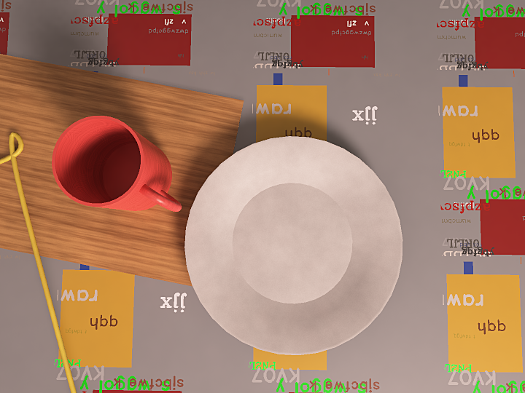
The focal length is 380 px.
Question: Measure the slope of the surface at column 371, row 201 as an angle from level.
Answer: about 25°

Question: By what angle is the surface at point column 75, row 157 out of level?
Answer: about 90°

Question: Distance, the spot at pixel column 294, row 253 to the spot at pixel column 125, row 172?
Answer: about 232 millimeters

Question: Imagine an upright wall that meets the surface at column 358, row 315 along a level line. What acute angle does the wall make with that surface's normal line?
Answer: about 24°

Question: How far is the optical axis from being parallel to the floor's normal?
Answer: about 4°

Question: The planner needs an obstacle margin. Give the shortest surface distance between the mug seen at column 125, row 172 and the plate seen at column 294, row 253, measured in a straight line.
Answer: about 14 millimeters

